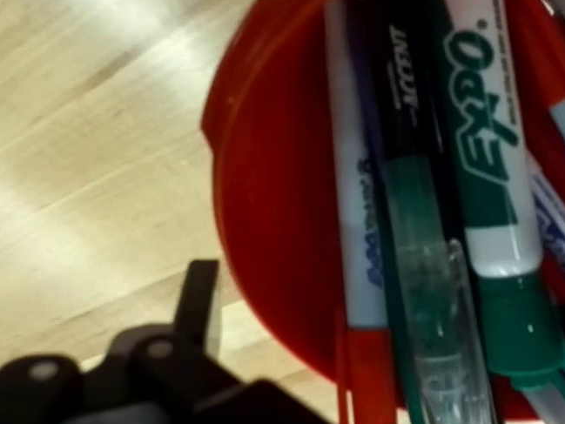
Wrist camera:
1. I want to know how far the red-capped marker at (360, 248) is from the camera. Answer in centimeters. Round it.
around 15 cm
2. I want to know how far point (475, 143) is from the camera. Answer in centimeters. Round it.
around 14 cm
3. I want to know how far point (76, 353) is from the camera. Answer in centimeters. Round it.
around 30 cm
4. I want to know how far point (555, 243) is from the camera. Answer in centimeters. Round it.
around 15 cm
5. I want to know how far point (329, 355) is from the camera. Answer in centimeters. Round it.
around 16 cm
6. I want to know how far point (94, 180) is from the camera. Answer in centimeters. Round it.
around 23 cm
